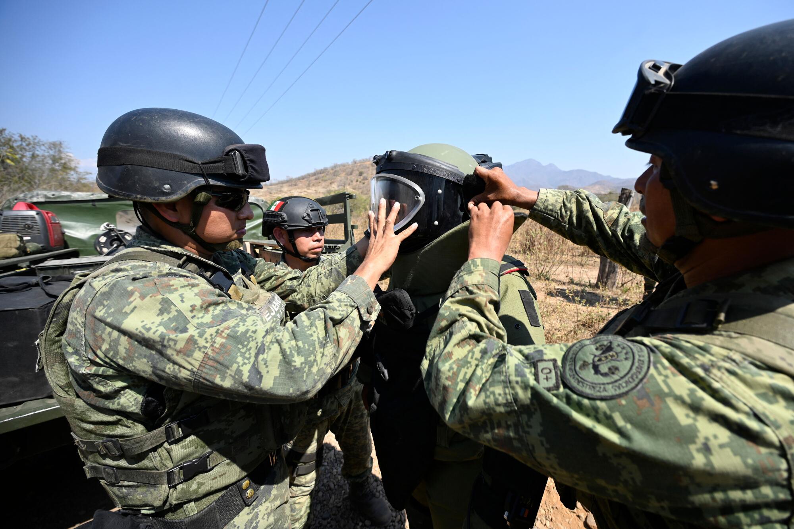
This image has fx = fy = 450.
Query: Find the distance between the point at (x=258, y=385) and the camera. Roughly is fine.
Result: Approximately 31 inches
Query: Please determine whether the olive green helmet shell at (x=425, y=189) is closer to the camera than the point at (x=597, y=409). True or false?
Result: False
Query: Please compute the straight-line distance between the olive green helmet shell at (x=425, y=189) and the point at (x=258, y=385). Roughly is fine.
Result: Approximately 21 inches
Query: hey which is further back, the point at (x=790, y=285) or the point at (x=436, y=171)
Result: The point at (x=436, y=171)
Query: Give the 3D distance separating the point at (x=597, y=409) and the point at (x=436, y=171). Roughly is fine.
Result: Approximately 23 inches
